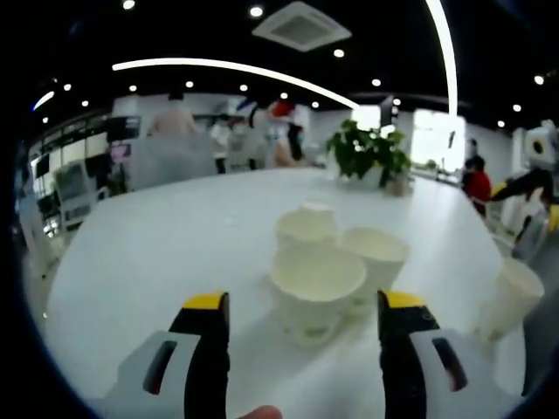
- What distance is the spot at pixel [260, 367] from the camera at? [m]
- 0.118 meters.
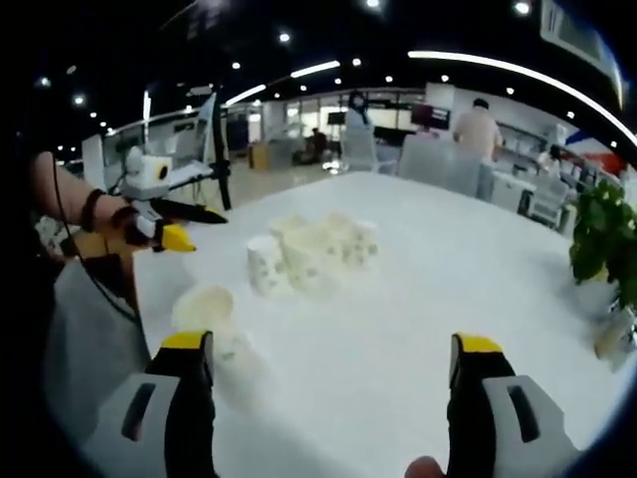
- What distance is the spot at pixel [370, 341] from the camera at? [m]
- 0.249 meters.
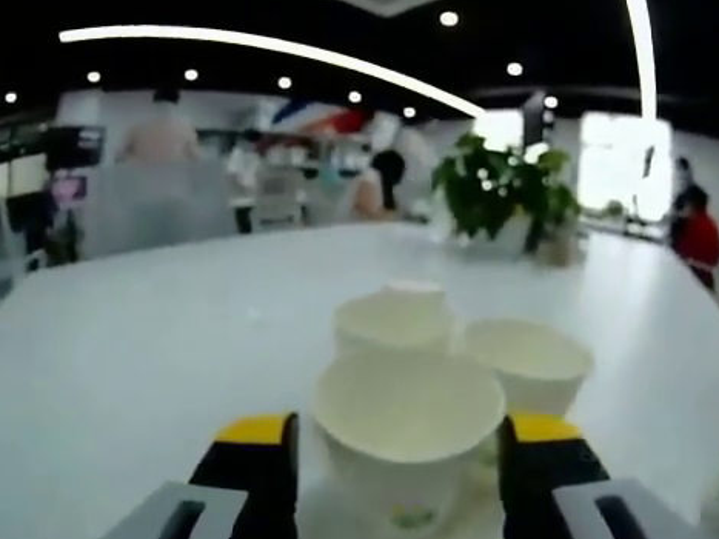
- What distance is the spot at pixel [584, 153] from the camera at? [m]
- 4.173 meters.
